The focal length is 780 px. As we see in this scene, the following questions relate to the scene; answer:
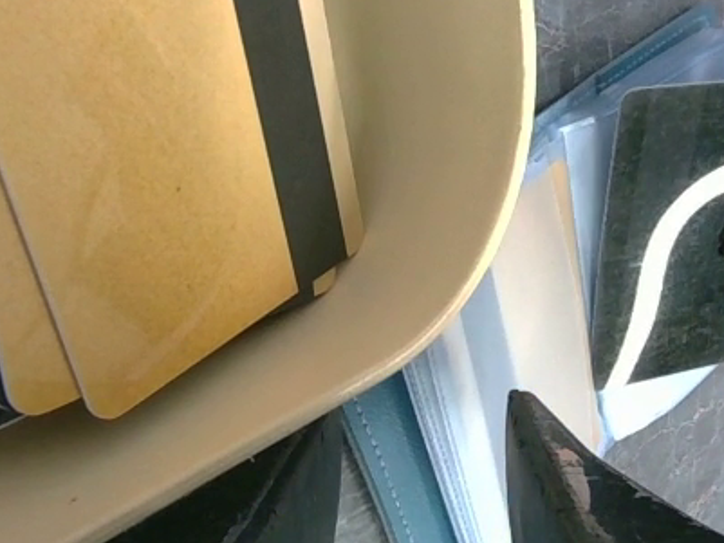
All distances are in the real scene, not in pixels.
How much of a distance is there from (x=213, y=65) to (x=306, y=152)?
1.9 centimetres

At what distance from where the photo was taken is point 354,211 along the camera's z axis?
0.390ft

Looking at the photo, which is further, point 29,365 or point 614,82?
point 614,82

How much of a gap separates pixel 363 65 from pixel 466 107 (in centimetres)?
1.8

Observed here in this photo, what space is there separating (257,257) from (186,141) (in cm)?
1.8

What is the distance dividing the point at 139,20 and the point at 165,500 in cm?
5.1

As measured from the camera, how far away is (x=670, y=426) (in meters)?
0.25

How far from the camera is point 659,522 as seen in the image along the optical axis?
0.08 meters

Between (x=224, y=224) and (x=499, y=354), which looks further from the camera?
(x=499, y=354)

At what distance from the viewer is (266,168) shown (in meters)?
0.10

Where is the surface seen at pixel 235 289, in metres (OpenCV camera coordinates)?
(-0.016, 0.002, 0.100)

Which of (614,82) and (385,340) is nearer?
(385,340)

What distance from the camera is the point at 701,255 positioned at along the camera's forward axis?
0.19 metres

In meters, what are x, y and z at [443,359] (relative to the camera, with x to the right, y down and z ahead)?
(0.016, 0.018, 0.154)

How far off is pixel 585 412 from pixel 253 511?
0.13m

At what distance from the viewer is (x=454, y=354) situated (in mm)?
156

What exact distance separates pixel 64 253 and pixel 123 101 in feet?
0.06

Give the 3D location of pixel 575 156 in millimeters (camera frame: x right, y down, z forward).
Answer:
(48, -26, 174)

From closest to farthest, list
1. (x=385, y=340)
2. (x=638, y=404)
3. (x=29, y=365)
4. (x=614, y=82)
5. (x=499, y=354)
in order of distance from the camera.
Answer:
1. (x=29, y=365)
2. (x=385, y=340)
3. (x=499, y=354)
4. (x=614, y=82)
5. (x=638, y=404)

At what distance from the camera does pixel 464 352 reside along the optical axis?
0.16 meters

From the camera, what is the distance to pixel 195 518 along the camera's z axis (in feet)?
0.29

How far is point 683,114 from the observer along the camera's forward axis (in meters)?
0.17

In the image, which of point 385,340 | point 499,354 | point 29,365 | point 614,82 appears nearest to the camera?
point 29,365
